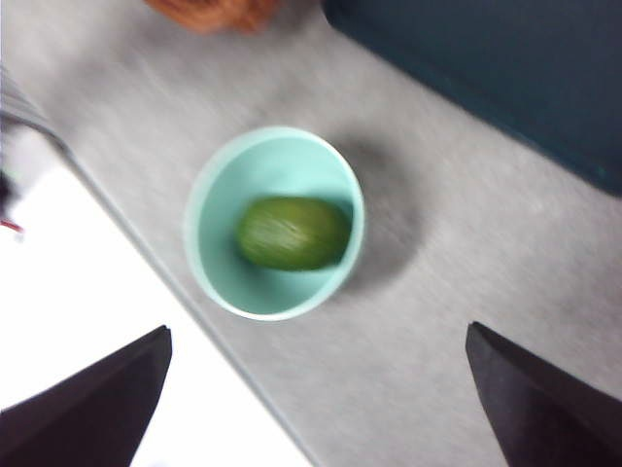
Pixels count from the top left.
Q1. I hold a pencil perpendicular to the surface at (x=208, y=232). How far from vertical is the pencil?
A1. 74°

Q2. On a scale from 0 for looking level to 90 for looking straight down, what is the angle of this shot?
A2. 64°

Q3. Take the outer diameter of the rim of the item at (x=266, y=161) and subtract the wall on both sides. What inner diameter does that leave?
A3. 11 centimetres

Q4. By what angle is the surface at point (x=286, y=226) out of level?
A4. 1°

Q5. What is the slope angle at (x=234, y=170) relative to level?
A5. 77°

